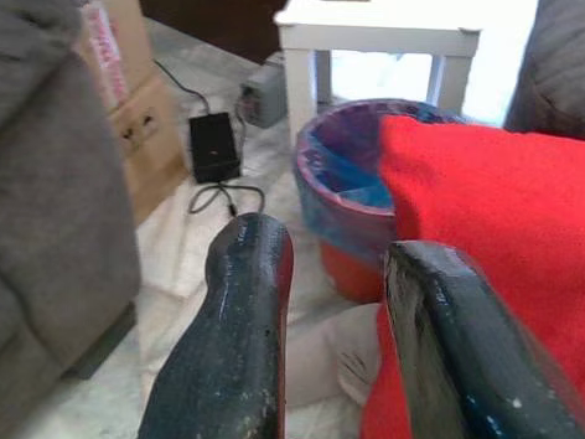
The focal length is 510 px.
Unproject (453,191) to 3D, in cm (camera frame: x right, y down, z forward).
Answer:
(11.0, -1.9, 34.3)

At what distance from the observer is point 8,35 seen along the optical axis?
0.44 m

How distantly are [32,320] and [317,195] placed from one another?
1.251 ft

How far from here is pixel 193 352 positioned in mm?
63

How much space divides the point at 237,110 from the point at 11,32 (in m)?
0.77

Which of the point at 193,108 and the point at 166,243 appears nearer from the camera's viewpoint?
the point at 166,243

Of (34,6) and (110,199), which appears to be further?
(110,199)

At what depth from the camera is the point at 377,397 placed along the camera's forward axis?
444 millimetres

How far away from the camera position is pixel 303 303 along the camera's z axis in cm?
83.9

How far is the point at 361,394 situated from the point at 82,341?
1.264 ft

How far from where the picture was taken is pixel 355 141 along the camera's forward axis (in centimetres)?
80.9

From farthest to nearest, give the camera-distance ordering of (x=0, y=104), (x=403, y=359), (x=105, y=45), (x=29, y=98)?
(x=105, y=45) > (x=29, y=98) > (x=0, y=104) > (x=403, y=359)

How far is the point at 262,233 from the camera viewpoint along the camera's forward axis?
9.6 cm

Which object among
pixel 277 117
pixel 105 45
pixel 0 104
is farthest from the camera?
pixel 277 117

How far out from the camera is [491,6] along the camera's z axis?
83.4 cm

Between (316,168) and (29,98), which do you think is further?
(316,168)

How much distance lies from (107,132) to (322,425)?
19.09 inches

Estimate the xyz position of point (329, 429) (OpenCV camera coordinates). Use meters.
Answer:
(0.051, 0.293, 0.698)

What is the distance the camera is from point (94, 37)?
0.78m

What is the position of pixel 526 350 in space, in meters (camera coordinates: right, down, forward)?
(0.029, 0.016, 0.062)

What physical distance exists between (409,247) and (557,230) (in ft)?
0.85

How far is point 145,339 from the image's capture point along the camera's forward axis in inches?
31.88

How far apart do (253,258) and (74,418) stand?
76.3 centimetres
